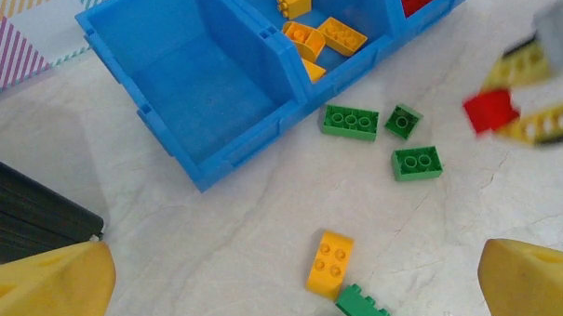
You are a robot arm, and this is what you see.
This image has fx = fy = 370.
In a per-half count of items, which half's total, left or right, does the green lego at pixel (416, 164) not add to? Left.
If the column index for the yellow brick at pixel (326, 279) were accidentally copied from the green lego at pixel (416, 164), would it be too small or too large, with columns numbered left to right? Too large.
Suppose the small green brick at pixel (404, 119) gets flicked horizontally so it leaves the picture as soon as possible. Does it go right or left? Right.
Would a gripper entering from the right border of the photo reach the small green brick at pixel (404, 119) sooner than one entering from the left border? Yes.
